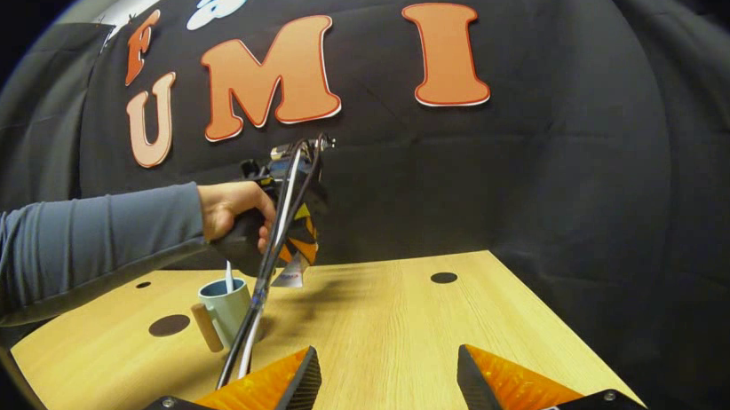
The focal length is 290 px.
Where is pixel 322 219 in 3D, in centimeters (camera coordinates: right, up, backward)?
(-10.1, -3.9, -67.5)

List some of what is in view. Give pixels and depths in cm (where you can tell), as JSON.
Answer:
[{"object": "grey sleeve", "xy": [79, 245]}, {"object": "cup", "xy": [225, 307], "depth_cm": 33.8}]

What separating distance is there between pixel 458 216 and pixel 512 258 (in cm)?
18.9

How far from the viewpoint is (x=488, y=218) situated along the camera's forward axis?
0.613 m

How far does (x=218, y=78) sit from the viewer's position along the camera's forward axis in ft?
1.959

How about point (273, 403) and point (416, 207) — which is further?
point (416, 207)

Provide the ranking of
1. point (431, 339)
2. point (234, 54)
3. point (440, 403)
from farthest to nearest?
1. point (234, 54)
2. point (431, 339)
3. point (440, 403)

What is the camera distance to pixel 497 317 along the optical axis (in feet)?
1.158

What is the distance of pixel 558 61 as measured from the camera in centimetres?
44.8

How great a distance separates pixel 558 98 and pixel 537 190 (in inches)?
9.79

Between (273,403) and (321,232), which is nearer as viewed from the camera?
(273,403)

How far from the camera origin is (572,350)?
0.747 ft

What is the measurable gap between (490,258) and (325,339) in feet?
1.405

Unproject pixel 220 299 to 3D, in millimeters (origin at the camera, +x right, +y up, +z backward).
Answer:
(-203, -142, -335)

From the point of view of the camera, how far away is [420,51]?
1.679 feet

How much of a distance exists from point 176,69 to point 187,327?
78.2cm

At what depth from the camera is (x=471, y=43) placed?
0.484 metres

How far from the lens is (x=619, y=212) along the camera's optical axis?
423mm
